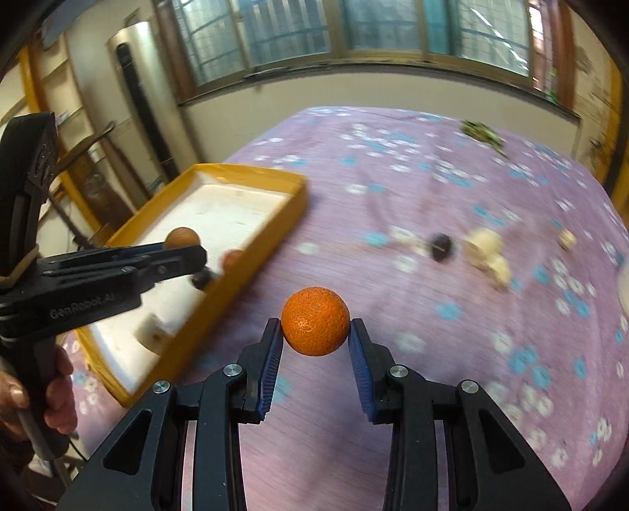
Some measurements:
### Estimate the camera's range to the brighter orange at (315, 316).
roughly 10.8 centimetres

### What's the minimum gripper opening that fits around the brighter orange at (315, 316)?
roughly 3.3 centimetres

